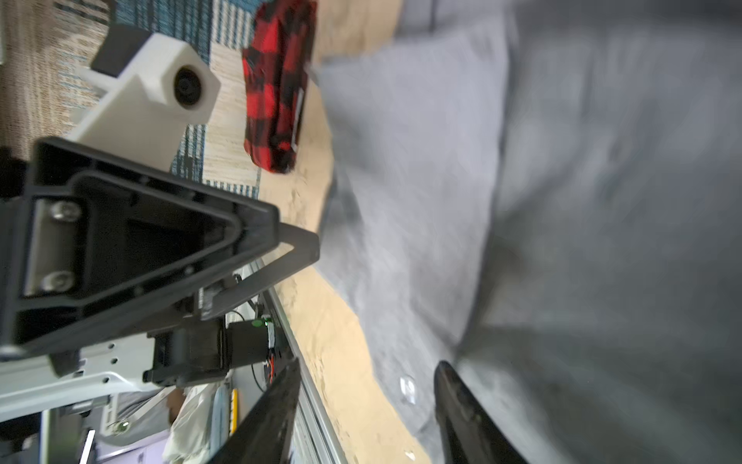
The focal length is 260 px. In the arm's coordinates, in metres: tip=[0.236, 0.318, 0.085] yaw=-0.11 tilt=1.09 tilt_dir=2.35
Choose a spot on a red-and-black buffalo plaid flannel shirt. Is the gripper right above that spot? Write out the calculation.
Red-and-black buffalo plaid flannel shirt: at (276, 55)
Where the gripper would land: (475, 344)
Gap right in the image ≈ -0.229 m
Gap up in the image ≈ 0.285 m
Image right, in the arm's axes = (cos(yaw), sin(yaw)) = (cos(-0.11), sin(-0.11)) = (0.994, -0.110)
Image up, in the arm's axes = (-sin(yaw), cos(yaw)) = (0.110, 0.994)
Move = gap right × image right + gap up × image up = -0.229 × (0.994, -0.110) + 0.285 × (0.110, 0.994) = (-0.196, 0.308) m
New position = tip + move = (0.236, 0.318) + (-0.196, 0.308) = (0.040, 0.626) m
Distance to move = √((-0.196)² + 0.308²) = 0.365 m
Lined up (within 0.02 m)? 0.365 ≥ 0.02, so no
